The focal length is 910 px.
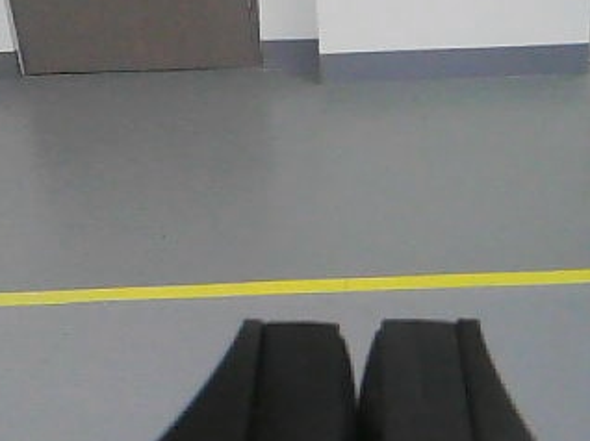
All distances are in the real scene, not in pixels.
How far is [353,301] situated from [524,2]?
1.653 m

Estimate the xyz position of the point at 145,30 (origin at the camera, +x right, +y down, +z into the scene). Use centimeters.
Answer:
(-56.2, -71.9, 347.2)

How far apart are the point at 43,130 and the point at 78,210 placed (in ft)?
2.280

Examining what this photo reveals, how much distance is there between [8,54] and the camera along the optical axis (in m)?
3.546

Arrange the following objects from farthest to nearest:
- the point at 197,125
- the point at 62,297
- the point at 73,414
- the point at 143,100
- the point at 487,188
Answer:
the point at 143,100
the point at 197,125
the point at 487,188
the point at 62,297
the point at 73,414

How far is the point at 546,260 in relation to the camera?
6.496 ft

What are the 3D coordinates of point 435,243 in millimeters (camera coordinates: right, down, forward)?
(320, 53, 2095)

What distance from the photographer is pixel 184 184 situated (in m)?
2.521

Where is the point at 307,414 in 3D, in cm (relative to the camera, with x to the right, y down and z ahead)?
(0.1, 2.2, 10.8)

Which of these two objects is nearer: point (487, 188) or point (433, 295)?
point (433, 295)

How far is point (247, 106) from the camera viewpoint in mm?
3080

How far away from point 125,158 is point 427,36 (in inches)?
45.26

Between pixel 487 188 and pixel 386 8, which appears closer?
pixel 487 188

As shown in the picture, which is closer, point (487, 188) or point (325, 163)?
point (487, 188)

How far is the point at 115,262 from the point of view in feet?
7.021

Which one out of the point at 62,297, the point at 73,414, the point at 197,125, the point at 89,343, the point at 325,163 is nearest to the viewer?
the point at 73,414

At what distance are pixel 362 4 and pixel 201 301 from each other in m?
1.550

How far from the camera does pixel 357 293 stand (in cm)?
192.3

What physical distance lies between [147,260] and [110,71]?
1.608m

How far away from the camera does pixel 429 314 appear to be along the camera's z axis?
5.805 feet

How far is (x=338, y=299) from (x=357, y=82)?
4.871 feet

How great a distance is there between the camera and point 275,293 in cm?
195.3

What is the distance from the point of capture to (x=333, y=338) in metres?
0.138
